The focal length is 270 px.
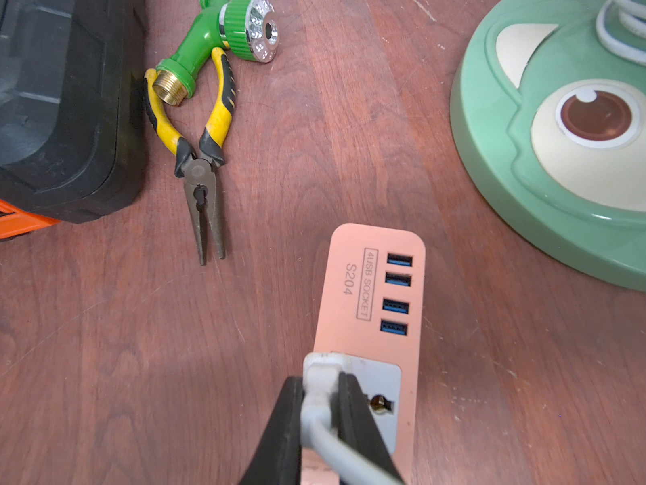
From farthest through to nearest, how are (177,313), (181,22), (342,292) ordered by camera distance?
1. (181,22)
2. (177,313)
3. (342,292)

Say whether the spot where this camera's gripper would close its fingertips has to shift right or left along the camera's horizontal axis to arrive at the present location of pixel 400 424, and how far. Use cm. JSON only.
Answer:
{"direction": "right", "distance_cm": 3.4}

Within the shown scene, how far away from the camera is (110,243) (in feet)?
0.655

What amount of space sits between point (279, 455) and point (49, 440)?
0.648 feet

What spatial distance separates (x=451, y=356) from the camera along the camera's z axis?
0.514 ft

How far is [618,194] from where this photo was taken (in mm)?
142

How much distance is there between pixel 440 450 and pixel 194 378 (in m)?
0.145

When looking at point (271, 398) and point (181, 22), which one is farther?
point (181, 22)

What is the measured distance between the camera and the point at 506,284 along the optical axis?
0.164m

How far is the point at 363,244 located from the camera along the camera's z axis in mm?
147

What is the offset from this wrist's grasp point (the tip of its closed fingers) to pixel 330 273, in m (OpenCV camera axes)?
(0.003, -0.034, 0.048)

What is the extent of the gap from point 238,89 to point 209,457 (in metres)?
0.246

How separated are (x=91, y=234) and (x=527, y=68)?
0.324m

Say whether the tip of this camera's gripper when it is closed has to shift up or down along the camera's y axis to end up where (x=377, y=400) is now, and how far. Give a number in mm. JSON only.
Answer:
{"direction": "down", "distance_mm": 20}

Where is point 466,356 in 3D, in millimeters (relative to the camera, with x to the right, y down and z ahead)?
(82, 61, 156)

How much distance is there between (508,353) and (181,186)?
0.791ft

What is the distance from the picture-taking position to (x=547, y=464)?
5.45 inches

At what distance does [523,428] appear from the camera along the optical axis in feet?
0.472

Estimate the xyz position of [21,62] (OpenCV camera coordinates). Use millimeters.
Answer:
(-167, -93, 149)

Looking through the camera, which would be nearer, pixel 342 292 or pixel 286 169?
pixel 342 292

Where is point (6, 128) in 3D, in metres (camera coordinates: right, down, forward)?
(-0.161, -0.054, 0.137)

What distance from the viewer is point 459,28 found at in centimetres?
22.3

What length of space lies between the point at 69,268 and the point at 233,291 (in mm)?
126

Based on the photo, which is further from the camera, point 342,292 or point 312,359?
point 342,292

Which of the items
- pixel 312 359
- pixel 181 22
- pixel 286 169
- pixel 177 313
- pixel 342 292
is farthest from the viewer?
pixel 181 22

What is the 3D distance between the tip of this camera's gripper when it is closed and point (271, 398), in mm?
79

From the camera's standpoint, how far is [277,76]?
23.0 cm
